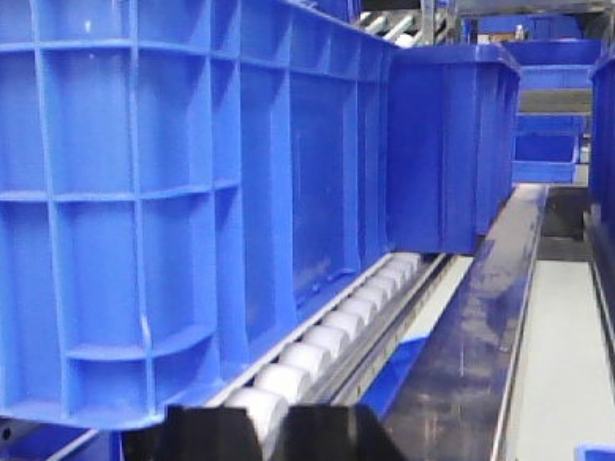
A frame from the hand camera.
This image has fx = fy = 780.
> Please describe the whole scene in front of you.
I'm looking along a rack or conveyor area with large ribbed blue plastic bins. A line of white rollers runs beside metal rails into the distance, and more blue bins are visible in the background. The dark tips of my gripper show at the bottom edge.
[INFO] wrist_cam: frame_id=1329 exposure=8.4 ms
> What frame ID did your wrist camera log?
The logged frame ID is 1329.
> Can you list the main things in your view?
I can see blue plastic bins, a row of white rollers, metal rails and dark gripper tips at the bottom edge.
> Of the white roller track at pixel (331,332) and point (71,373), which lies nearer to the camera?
point (71,373)
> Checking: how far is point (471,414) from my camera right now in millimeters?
266
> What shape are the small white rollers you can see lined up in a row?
Short, rounded cylinders
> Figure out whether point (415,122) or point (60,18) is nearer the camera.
point (60,18)
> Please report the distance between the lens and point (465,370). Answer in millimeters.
304
